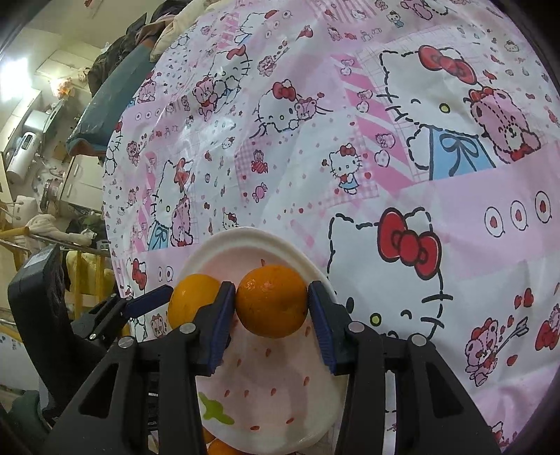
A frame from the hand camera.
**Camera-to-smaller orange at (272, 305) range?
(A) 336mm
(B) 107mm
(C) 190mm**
(B)

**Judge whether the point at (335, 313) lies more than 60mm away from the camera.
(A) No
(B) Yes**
(B)

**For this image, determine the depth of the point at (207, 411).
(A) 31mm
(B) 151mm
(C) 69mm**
(B)

